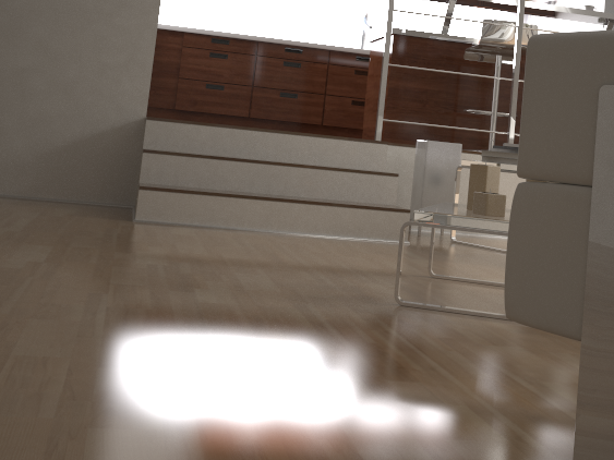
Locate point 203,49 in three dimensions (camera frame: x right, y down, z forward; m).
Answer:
(-0.86, -1.47, 7.78)

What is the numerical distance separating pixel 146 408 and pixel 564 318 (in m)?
0.61

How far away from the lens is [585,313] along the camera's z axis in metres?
1.19

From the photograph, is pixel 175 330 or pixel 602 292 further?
pixel 175 330

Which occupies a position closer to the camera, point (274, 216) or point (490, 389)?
point (490, 389)

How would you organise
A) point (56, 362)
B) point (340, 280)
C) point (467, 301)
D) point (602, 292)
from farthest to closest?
point (340, 280) → point (467, 301) → point (56, 362) → point (602, 292)

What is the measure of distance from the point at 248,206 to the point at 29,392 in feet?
9.16

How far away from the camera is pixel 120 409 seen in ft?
4.69

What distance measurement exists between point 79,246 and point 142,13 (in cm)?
199

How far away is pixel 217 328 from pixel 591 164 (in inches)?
41.7

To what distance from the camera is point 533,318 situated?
4.16 feet

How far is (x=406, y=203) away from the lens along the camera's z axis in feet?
16.9

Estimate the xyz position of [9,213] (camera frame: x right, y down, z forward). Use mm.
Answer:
(-1204, -78, 4010)

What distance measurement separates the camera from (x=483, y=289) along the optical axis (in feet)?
10.1

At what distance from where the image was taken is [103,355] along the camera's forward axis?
5.68 feet

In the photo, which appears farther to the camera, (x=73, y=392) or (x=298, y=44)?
(x=298, y=44)

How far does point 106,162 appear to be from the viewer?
15.9 feet

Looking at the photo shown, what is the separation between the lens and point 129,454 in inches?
49.1

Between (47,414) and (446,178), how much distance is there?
3649 millimetres

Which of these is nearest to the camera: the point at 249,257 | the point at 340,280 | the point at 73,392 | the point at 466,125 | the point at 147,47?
the point at 73,392

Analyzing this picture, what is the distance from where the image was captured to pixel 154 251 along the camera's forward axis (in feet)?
10.6

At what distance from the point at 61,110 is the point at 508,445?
3.78m

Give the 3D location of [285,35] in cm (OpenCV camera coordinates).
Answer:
(-21, -174, 852)
